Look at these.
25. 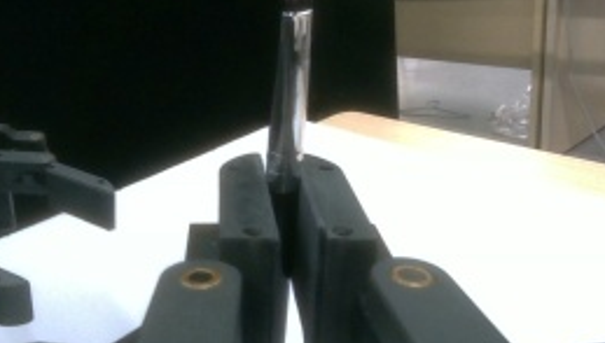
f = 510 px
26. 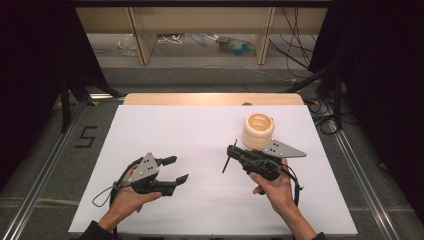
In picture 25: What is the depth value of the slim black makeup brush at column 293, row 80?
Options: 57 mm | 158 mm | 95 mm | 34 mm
95 mm
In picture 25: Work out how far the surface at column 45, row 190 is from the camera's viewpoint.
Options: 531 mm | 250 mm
250 mm
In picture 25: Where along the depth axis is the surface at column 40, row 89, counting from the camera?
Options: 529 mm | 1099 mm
1099 mm
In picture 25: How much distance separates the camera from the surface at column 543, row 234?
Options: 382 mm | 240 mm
382 mm
